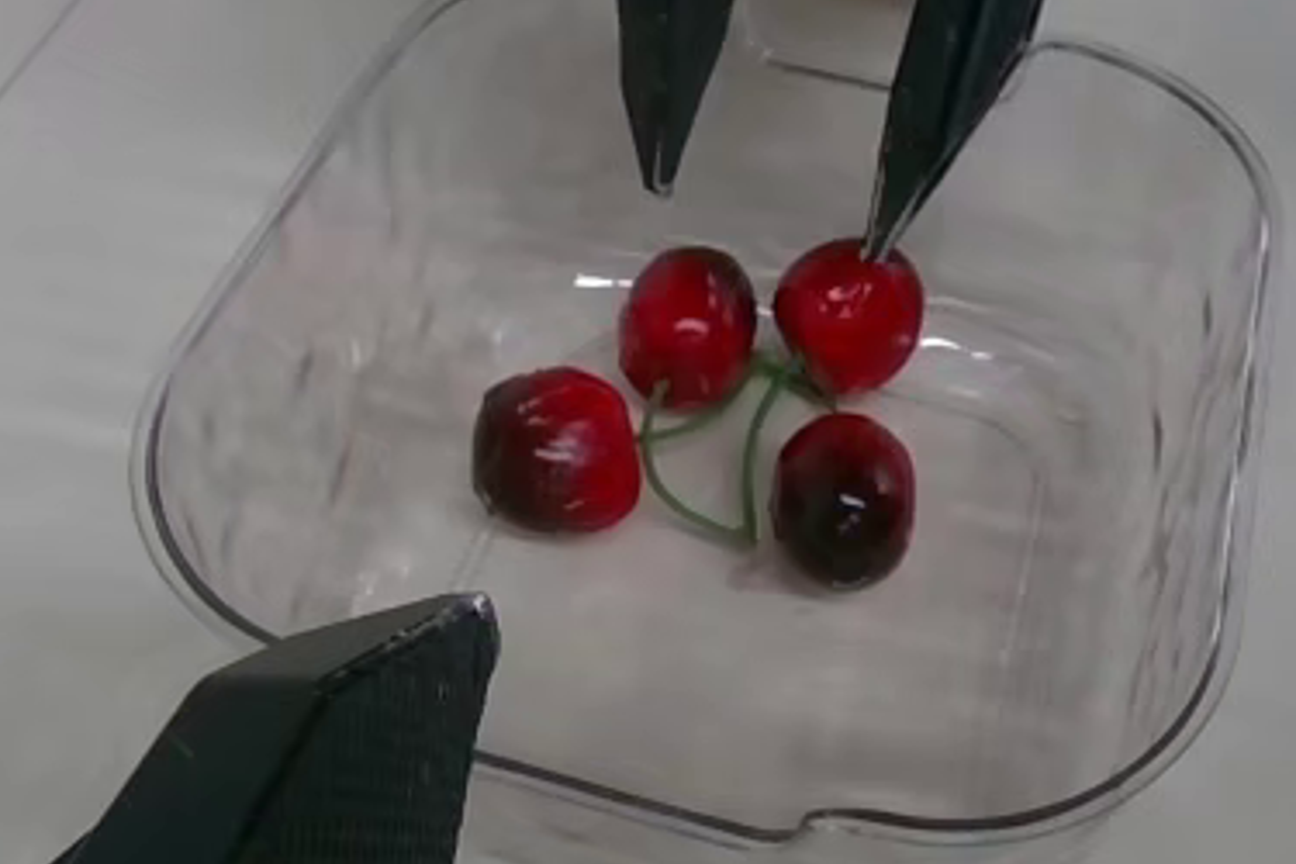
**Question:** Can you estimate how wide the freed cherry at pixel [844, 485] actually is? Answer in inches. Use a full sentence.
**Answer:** From the image, the width of the freed cherry at pixel [844, 485] is estimated at 1.0 inches.

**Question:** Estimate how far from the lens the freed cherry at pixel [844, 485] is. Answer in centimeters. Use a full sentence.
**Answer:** The distance between the lens and the freed cherry at pixel [844, 485] is 24.1 centimeters.

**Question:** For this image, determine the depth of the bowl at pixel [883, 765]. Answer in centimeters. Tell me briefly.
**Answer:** The depth of the bowl at pixel [883, 765] is 24.3 centimeters.

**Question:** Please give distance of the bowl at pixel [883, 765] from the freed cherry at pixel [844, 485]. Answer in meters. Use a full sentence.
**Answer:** distance from the bowl at pixel [883, 765] to the freed cherry at pixel [844, 485] is roughly 0.050 meters

